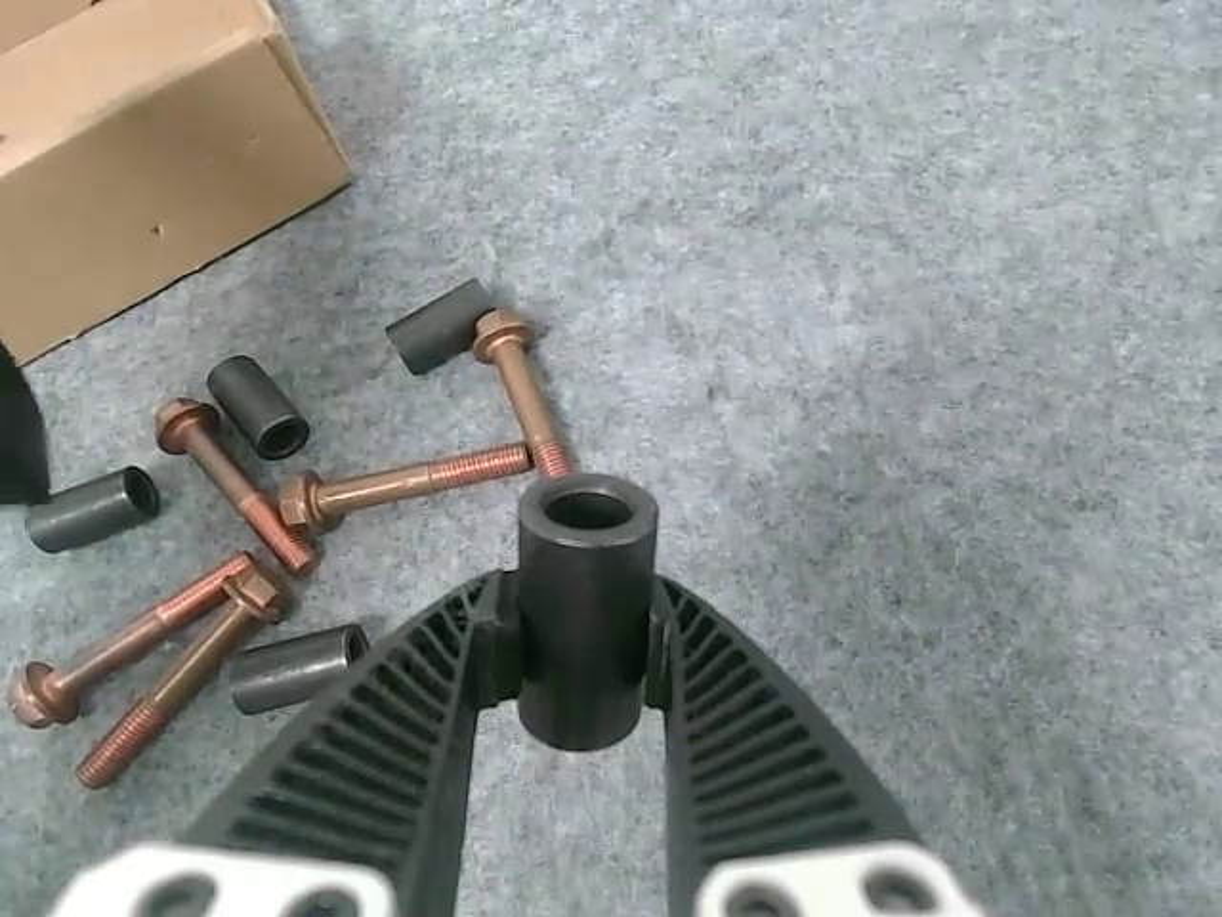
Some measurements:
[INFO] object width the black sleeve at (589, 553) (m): 0.02
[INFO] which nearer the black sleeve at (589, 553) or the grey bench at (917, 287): black sleeve
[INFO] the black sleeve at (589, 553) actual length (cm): 4
